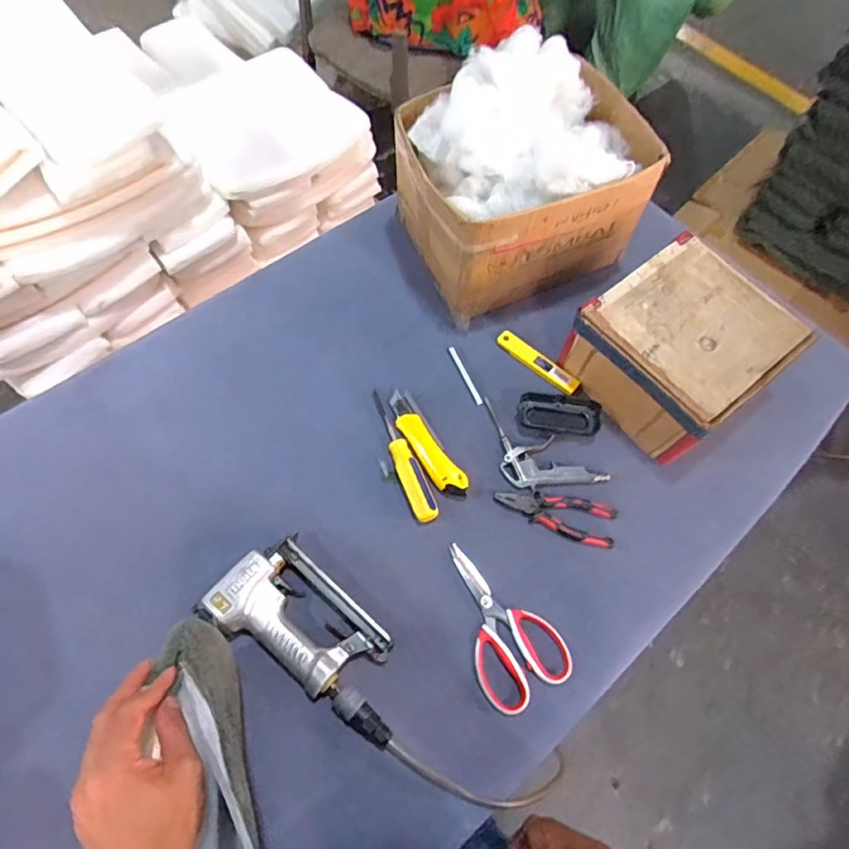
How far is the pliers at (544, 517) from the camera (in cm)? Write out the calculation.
Edges: (494, 494), (613, 545)
True span parallel to the image plane ≈ 16.8 cm
Span in pixels = √((613 − 494)² + (545 − 494)²) = 129 px
Focal length ≈ 530 px
Depth = focal length × true span ÷ span in pixels = 530 × 16.8 ÷ 129 = 69.0 cm
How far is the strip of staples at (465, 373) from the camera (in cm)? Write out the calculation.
Edges: (449, 347), (481, 405)
True span parallel to the image plane ≈ 9.7 cm
Span in pixels = √((481 − 449)² + (405 − 347)²) = 66 px
Depth = focal length × true span ÷ span in pixels = 530 × 9.7 ÷ 66 = 77.9 cm
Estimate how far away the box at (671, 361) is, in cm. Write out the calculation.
Edges: (602, 409), (747, 277)
True span parallel to the image plane ≈ 26.5 cm
Span in pixels = √((747 − 602)² + (409 − 277)²) = 196 px
Depth = focal length × true span ÷ span in pixels = 530 × 26.5 ÷ 196 = 71.7 cm
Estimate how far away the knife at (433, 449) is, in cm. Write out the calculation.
Edges: (393, 393), (464, 494)
True span parallel to the image plane ≈ 16.7 cm
Span in pixels = √((464 − 393)² + (494 − 393)²) = 123 px
Depth = focal length × true span ÷ span in pixels = 530 × 16.7 ÷ 123 = 72.0 cm
